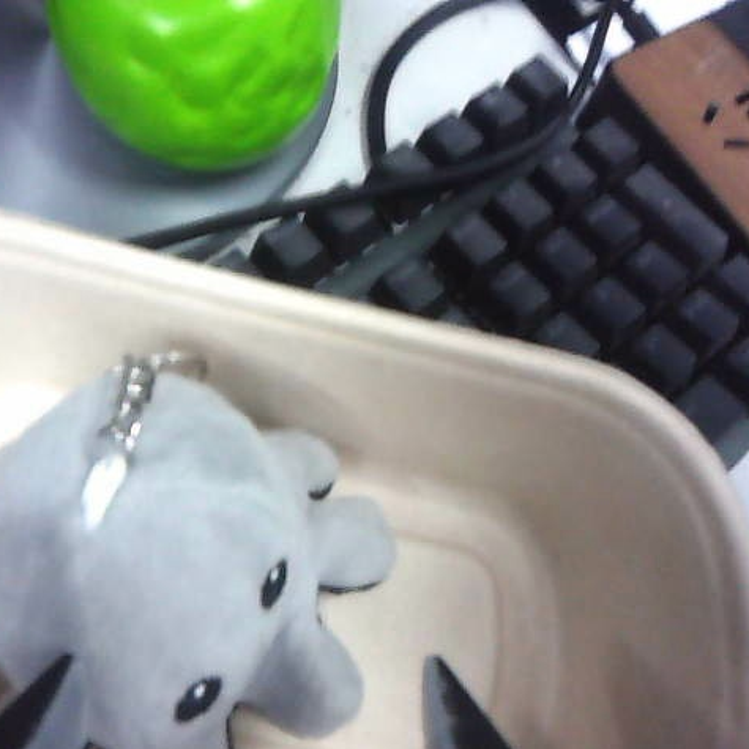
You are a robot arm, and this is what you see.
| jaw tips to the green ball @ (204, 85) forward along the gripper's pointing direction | 0.13 meters |
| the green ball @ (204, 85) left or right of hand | Left |
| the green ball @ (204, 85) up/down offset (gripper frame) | Up by 0.06 meters |
